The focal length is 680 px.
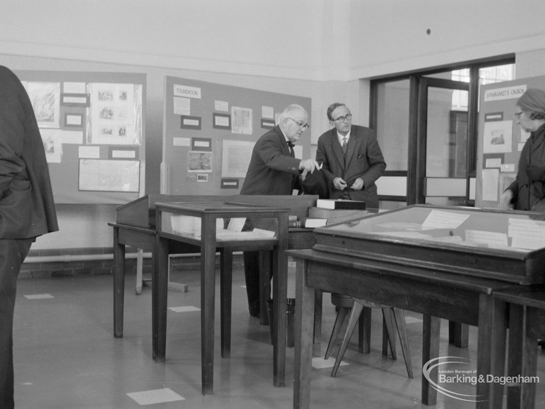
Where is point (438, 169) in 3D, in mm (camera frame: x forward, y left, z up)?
(7299, -1786, 379)

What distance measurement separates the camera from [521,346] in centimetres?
183

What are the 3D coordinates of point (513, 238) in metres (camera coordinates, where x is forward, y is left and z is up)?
(2.15, -0.76, -0.11)

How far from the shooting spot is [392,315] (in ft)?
12.0

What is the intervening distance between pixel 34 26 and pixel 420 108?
4.01 m

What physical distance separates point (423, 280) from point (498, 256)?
0.23 m

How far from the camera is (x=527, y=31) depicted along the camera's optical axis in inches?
231

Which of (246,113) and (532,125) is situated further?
(246,113)

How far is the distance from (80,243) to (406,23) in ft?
13.4

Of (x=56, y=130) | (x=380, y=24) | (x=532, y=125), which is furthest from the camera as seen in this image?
(x=380, y=24)

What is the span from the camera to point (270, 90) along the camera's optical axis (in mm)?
7809

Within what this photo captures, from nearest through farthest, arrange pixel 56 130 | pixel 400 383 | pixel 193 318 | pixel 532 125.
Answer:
pixel 400 383 → pixel 532 125 → pixel 193 318 → pixel 56 130

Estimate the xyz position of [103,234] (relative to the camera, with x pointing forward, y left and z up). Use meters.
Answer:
(7.04, 1.75, -0.31)

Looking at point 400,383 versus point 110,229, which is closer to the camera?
point 400,383

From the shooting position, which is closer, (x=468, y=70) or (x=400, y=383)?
(x=400, y=383)

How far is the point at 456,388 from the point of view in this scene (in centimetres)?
328

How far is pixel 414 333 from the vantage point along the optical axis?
14.9ft

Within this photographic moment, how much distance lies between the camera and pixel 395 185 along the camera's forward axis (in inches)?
300

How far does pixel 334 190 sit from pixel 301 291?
2763 millimetres

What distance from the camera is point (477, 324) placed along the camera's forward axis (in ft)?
6.29

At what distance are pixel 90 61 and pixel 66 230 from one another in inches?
67.6

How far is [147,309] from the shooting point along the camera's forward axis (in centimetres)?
520

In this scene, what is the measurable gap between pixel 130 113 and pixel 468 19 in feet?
10.9
